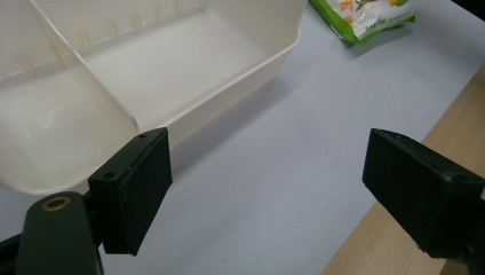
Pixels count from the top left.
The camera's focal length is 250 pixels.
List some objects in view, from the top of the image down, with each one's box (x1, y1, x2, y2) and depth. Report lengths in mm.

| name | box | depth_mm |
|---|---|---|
| green snack bag | [310, 0, 415, 44] | 304 |
| white plastic bin | [0, 0, 307, 194] | 203 |

